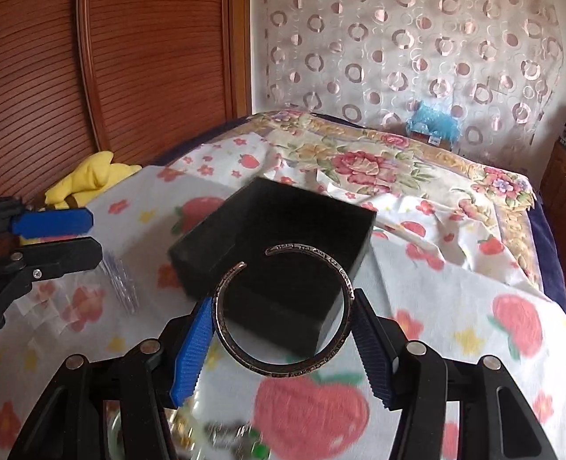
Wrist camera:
Along the camera's viewing axis, the surface at (x=397, y=220) is 0.7 m out.
The z-distance from the camera to the surface at (x=234, y=94) is 1.3 m.
Between the surface at (x=128, y=313) and the surface at (x=401, y=63), the one more in the foreground is the surface at (x=128, y=313).
The surface at (x=399, y=49) and the surface at (x=384, y=102) differ in depth, and the closer of them is the surface at (x=399, y=49).
From the surface at (x=238, y=204) to the surface at (x=397, y=220) it is 0.6 m.
The real-world distance between the surface at (x=384, y=102) and the surface at (x=399, y=49) is approximately 0.4 m.
